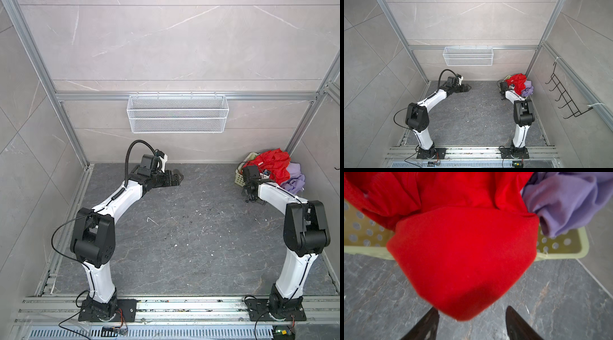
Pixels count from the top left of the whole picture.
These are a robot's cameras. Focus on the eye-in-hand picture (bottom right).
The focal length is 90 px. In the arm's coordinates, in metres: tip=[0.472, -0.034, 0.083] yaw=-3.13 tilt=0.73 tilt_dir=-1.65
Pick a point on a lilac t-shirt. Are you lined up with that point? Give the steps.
Lilac t-shirt: pixel (562, 204)
Spot straight below the gripper: (468, 298)
Error right in the picture ≈ 0.088 m
Error up in the picture ≈ 0.096 m
Picture right, in the arm's axes = (cos(yaw), sin(yaw)) = (cos(-3.13), sin(-3.13)) = (-1.000, -0.012)
Picture up, in the arm's axes = (-sin(yaw), cos(yaw)) = (0.012, -1.000)
Move = error right * picture right + error up * picture up = 0.088 * (-1.000, -0.012) + 0.096 * (0.012, -1.000) = (-0.087, -0.097) m
Target = tip + move = (0.472, -0.034) + (-0.087, -0.097) = (0.385, -0.131) m
Distance to move = sqrt((-0.087)^2 + (-0.097)^2) = 0.130 m
Lined up (within 0.02 m)? 0.130 >= 0.02, so no
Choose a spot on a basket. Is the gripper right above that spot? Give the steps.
Basket: pixel (559, 255)
Spot straight below the gripper: (468, 298)
Error right in the picture ≈ 0.099 m
Error up in the picture ≈ 0.052 m
Picture right, in the arm's axes = (cos(yaw), sin(yaw)) = (cos(-3.13), sin(-3.13)) = (-1.000, -0.012)
Picture up, in the arm's axes = (-sin(yaw), cos(yaw)) = (0.012, -1.000)
Move = error right * picture right + error up * picture up = 0.099 * (-1.000, -0.012) + 0.052 * (0.012, -1.000) = (-0.098, -0.053) m
Target = tip + move = (0.472, -0.034) + (-0.098, -0.053) = (0.374, -0.087) m
Distance to move = sqrt((-0.098)^2 + (-0.053)^2) = 0.111 m
Lined up (within 0.02 m)? 0.111 >= 0.02, so no
